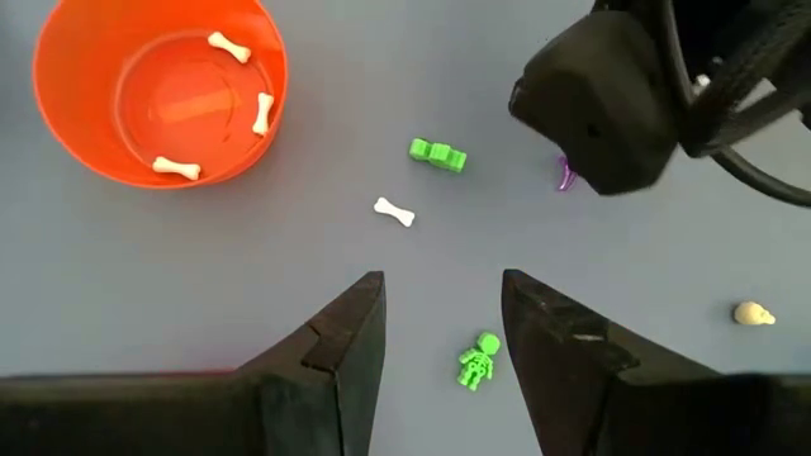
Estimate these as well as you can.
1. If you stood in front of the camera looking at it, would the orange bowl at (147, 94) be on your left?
No
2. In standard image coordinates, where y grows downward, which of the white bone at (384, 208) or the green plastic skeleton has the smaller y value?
The white bone
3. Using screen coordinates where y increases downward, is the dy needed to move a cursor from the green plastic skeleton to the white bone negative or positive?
Negative
